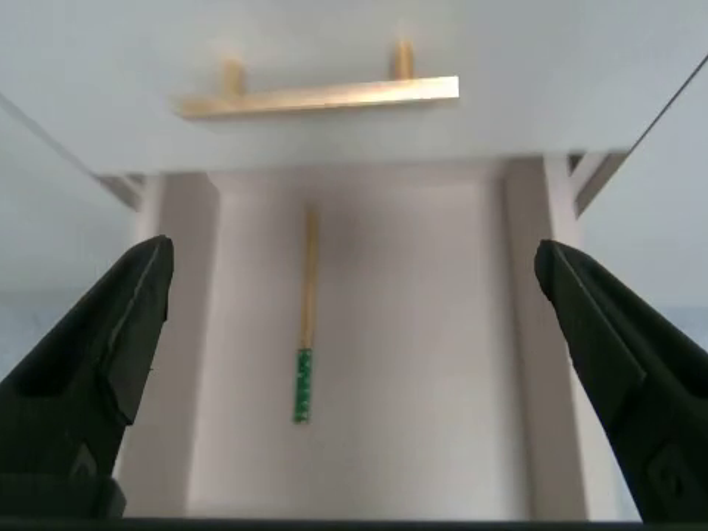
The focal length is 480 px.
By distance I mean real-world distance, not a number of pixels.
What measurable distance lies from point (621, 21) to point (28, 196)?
16.47 inches

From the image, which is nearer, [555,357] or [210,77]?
[210,77]

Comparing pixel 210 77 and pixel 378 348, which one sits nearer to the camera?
pixel 210 77

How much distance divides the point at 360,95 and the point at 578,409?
0.276 m

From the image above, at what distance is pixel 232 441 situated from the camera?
488mm

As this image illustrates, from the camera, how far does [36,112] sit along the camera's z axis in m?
0.272

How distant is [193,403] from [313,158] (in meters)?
0.301

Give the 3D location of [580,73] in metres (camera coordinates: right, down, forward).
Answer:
(0.118, -0.101, 0.258)

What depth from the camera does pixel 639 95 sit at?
0.277 meters

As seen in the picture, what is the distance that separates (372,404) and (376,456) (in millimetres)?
49

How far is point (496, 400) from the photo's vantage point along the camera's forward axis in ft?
1.540

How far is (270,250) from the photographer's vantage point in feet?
1.738

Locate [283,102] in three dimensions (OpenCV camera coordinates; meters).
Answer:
(-0.037, -0.086, 0.251)

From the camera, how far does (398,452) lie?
1.536 feet

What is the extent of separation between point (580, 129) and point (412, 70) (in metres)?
0.125

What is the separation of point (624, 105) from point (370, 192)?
277 millimetres

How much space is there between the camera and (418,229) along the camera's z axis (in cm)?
51.2

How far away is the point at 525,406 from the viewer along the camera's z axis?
0.466 m

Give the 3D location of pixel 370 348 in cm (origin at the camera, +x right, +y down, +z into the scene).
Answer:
(1.7, 8.6, 49.9)

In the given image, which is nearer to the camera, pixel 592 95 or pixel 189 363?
pixel 592 95

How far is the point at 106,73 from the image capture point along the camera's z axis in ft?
0.798
